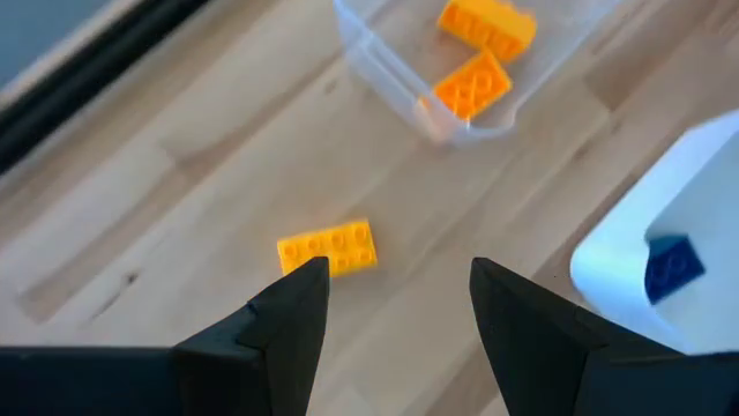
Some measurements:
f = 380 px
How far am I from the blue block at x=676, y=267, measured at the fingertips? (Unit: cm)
27.1 centimeters.
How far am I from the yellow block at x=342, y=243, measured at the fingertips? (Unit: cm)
15.1 centimeters.
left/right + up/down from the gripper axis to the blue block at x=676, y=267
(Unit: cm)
Right by 21.4 centimeters, down by 7.7 centimeters.
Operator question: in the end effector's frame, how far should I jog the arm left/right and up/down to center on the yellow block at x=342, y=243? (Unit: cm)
Left by 3.1 centimeters, down by 5.3 centimeters.
